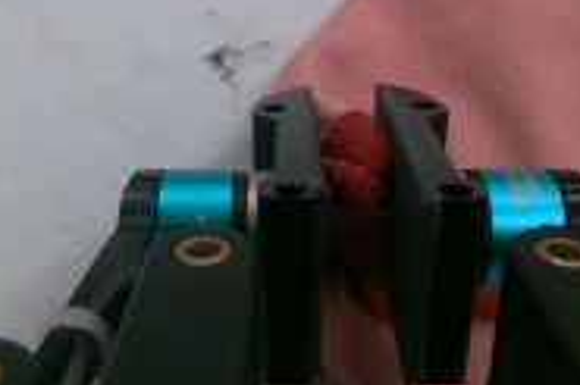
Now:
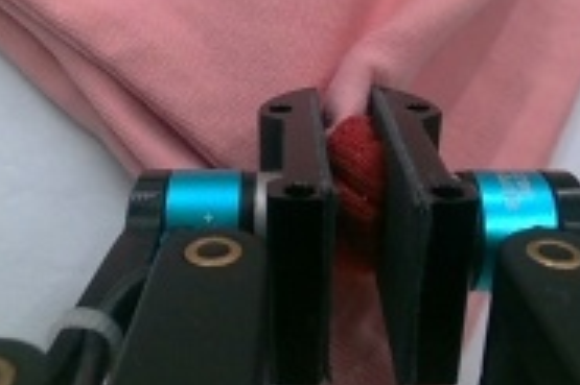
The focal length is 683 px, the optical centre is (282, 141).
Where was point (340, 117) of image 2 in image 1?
moved
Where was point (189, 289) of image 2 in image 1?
on the gripper
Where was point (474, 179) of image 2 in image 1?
on the gripper
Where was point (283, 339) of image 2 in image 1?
on the gripper
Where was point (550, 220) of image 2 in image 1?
on the gripper
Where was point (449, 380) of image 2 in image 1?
on the gripper
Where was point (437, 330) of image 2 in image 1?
on the gripper
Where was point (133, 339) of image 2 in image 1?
on the gripper
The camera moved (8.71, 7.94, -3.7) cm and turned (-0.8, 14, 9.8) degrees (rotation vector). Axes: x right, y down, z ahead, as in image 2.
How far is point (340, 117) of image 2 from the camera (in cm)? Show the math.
Same point in image 1: it moved, so can't triangulate
Estimated depth ≈ 11.2 cm
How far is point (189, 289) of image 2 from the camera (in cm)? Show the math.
Same point in image 1: it moves with the camera, so can't triangulate
Estimated depth ≈ 6.6 cm
